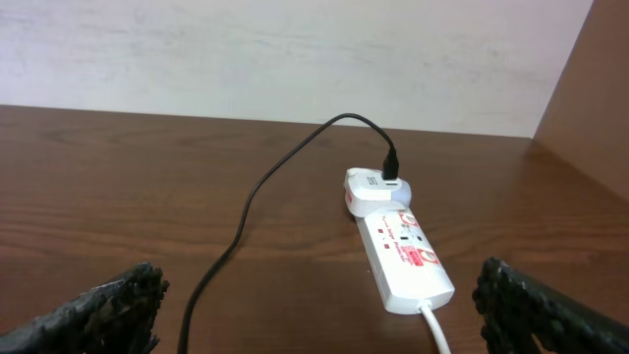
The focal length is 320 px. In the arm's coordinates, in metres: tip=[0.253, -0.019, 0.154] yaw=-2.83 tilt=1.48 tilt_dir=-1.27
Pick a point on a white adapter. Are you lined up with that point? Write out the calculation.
White adapter: pixel (414, 281)
Going straight down, the gripper lands: below the image
Gap right in the image ≈ 0.099 m
Gap up in the image ≈ 0.132 m
Image right, in the arm's axes = (cos(yaw), sin(yaw)) = (cos(-2.83), sin(-2.83)) = (-0.952, -0.307)
Image up, in the arm's axes = (-sin(yaw), cos(yaw)) = (0.307, -0.952)
Move = gap right × image right + gap up × image up = 0.099 × (-0.952, -0.307) + 0.132 × (0.307, -0.952) = (-0.054, -0.156) m
New position = tip + move = (0.253, -0.019) + (-0.054, -0.156) = (0.199, -0.175) m
Length of the move = √((-0.054)² + (-0.156)²) = 0.165 m
Lined up (within 0.02 m)? 0.165 ≥ 0.02, so no
